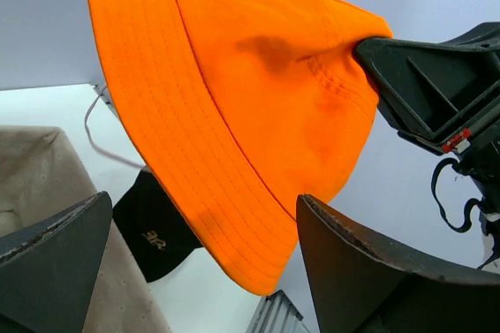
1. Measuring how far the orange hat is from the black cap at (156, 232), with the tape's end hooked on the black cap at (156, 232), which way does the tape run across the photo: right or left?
Right.
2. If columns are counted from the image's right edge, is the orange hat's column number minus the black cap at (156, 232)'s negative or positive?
Negative.
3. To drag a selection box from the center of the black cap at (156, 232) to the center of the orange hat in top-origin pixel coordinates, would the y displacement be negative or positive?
Negative.
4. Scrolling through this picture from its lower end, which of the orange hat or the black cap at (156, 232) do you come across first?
The black cap.
